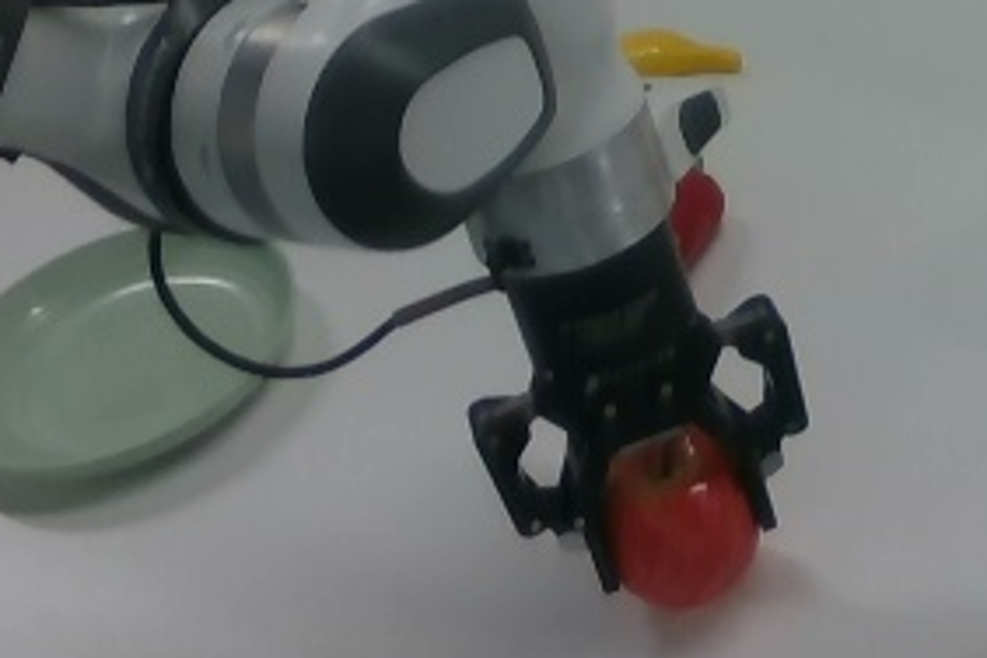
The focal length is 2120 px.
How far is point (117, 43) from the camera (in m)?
0.787
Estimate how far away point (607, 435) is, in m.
0.899
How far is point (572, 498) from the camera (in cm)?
91.4
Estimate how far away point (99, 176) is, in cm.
79.5
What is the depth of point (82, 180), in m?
0.806
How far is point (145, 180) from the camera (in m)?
0.787
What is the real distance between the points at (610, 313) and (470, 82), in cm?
14.8
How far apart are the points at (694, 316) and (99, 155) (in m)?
0.256
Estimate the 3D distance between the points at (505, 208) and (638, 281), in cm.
6.7
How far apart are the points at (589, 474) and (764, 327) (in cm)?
9.7
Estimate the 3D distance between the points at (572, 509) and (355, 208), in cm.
23.7
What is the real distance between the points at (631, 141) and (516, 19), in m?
0.092
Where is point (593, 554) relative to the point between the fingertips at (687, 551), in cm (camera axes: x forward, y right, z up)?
-2.0, -4.1, 0.4
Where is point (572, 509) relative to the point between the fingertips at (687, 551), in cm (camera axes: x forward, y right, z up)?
-3.7, -4.8, 2.7
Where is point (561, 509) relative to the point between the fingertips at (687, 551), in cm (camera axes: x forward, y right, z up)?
-3.2, -5.3, 2.6
